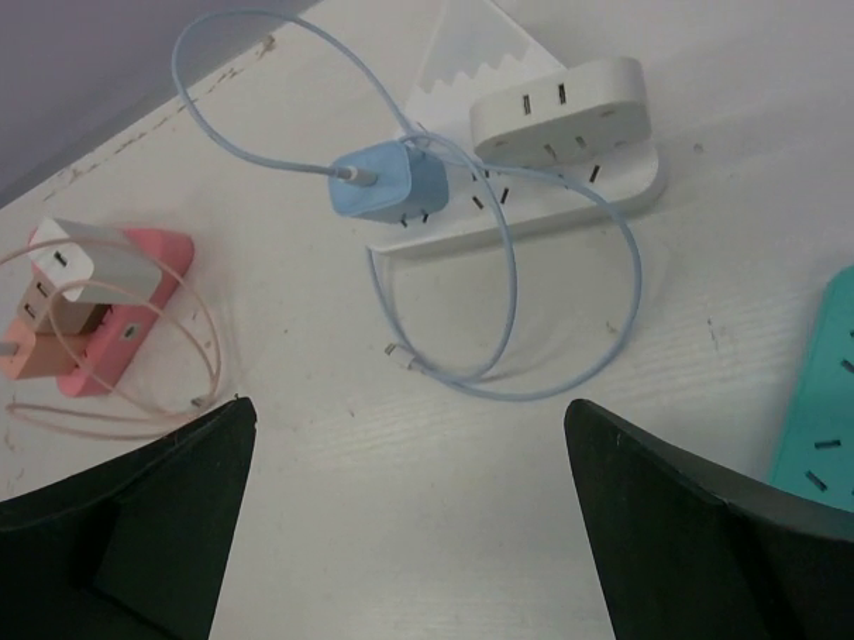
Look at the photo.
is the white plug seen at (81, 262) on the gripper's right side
no
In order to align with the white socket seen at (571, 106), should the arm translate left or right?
right
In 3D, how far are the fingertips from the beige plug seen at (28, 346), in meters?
0.338 meters
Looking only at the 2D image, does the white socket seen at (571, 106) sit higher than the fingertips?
yes
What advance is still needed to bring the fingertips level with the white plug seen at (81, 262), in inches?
6.6 inches
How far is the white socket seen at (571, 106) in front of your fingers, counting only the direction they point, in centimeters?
10.4 centimeters
